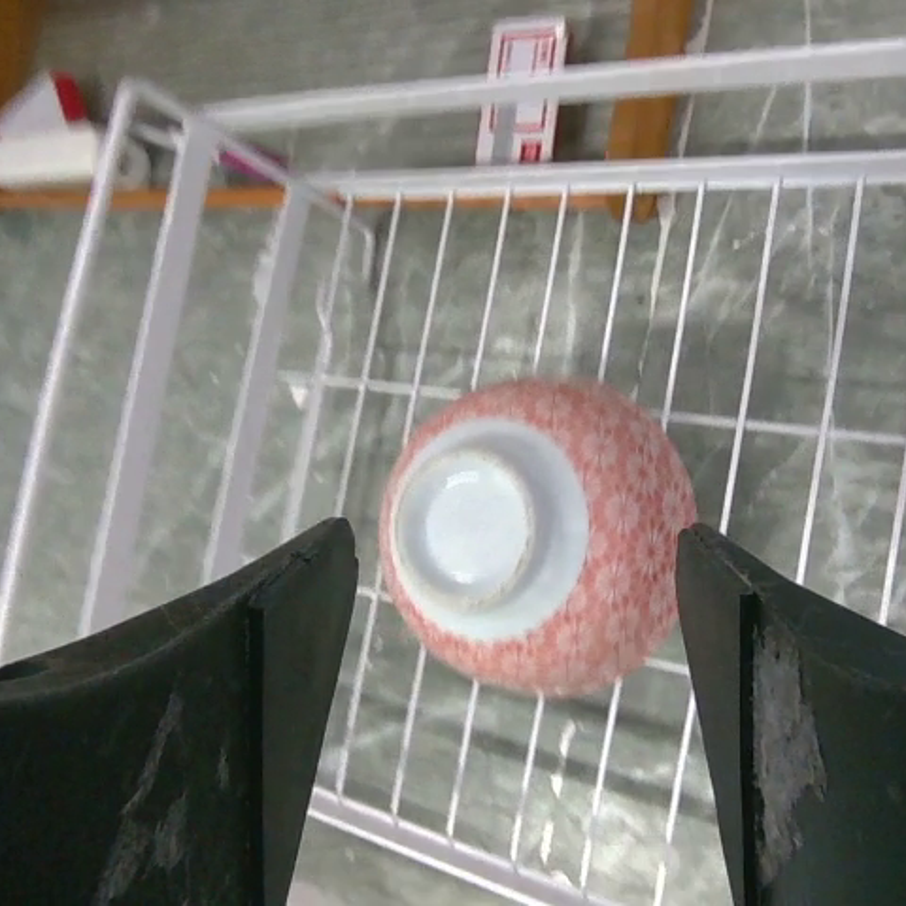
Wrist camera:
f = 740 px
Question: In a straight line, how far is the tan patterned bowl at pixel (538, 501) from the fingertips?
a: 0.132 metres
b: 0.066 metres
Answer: b

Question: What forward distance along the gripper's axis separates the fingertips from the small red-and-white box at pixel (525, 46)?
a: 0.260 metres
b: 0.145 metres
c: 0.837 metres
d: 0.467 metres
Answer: a

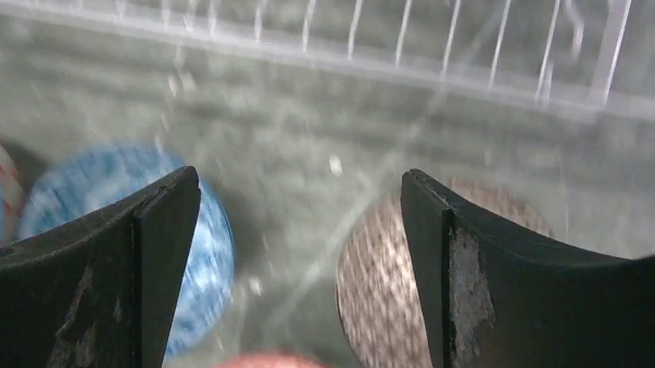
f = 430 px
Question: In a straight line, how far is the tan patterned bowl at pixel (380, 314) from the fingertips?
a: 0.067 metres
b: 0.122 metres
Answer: b

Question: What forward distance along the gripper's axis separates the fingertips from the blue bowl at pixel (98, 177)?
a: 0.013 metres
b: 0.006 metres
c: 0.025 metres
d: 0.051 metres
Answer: d

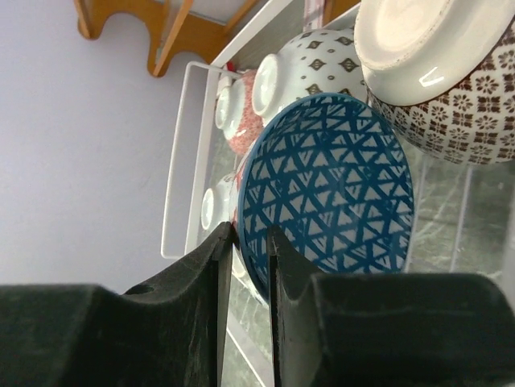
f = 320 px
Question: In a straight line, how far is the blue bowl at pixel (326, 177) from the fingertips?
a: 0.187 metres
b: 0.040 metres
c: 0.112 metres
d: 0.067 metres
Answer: d

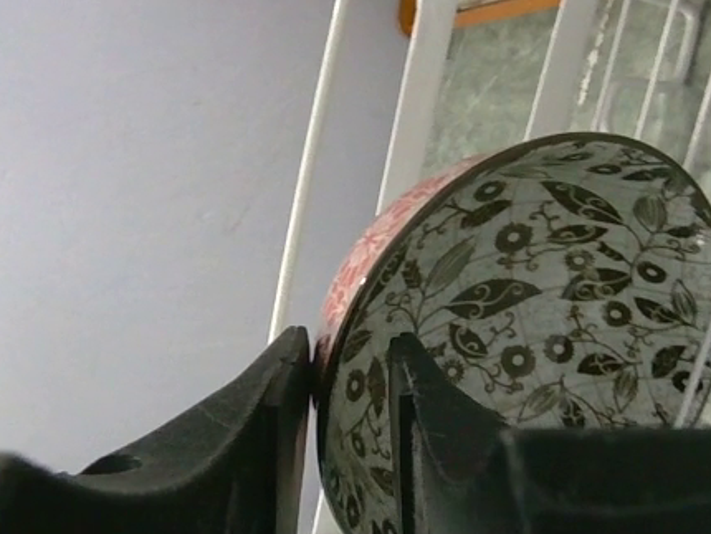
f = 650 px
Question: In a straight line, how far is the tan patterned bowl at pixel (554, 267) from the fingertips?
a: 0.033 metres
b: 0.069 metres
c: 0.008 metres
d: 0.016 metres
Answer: b

